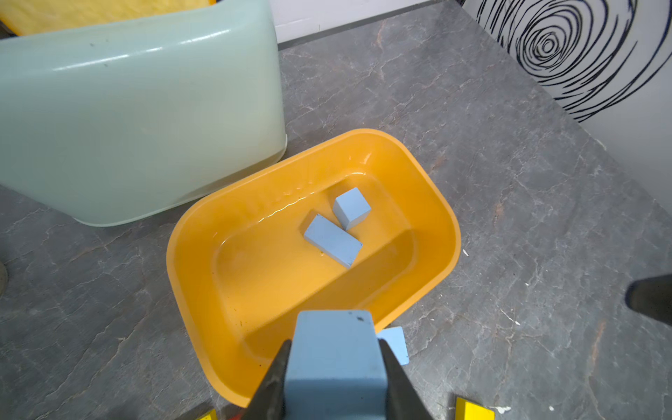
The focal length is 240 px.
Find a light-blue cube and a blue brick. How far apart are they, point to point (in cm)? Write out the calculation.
Light-blue cube: pixel (351, 206), depth ≈ 25.7 cm
Blue brick: pixel (325, 235), depth ≈ 25.6 cm
Offset across the image ≈ 4.1 cm
Depth offset = 25.7 − 25.6 = 0.1 cm
Distance = √(offset across the image² + depth offset²) = √(4.1² + 0.1²) = 4.1 cm
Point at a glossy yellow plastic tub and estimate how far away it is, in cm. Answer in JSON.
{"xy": [248, 274], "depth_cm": 24.5}
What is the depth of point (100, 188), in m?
0.19
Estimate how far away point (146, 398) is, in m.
0.20
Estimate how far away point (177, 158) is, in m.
0.20
